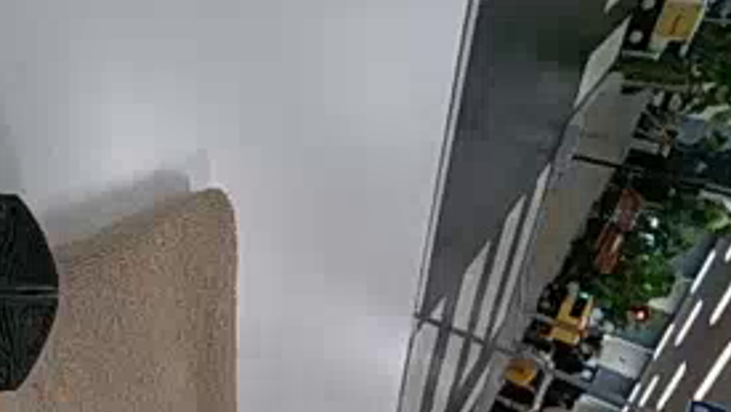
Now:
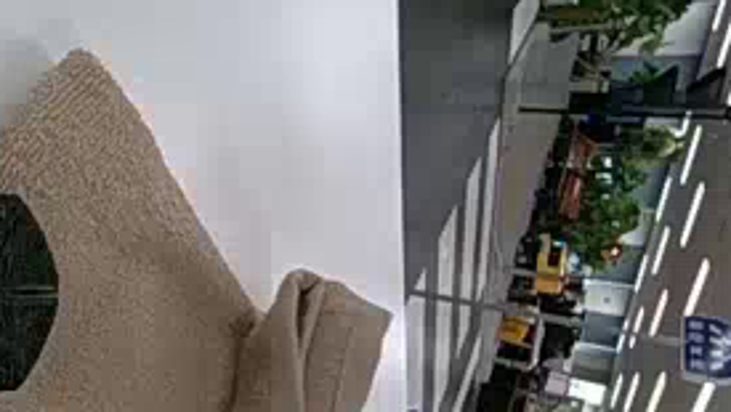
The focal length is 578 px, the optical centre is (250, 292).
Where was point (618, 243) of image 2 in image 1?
[646, 306]
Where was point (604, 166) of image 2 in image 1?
[649, 226]
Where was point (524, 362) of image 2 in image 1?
[525, 405]
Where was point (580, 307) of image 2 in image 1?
[594, 361]
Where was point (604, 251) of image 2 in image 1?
[630, 312]
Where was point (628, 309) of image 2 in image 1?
[642, 374]
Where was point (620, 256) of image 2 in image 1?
[645, 320]
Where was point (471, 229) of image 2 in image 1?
[500, 266]
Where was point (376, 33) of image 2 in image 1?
[424, 133]
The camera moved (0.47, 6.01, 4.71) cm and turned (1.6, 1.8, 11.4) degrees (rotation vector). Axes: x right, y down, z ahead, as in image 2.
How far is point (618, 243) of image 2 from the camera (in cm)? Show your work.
Match in image 1: (646, 306)
Lens distortion: small
With the camera's turn undone = (646, 306) rotated by (-1.6, -1.8, -11.4) degrees = (616, 246)
Shift in y = 246 - 243 = 3 px, too small to triangulate
Depth by eye ≈ 827.7 cm
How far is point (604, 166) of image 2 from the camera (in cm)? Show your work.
Match in image 1: (649, 226)
Lens distortion: small
With the camera's turn undone = (649, 226) rotated by (-1.6, -1.8, -11.4) degrees = (602, 170)
Shift in y = 170 - 166 = 4 px, too small to triangulate
Depth by eye ≈ 852.3 cm
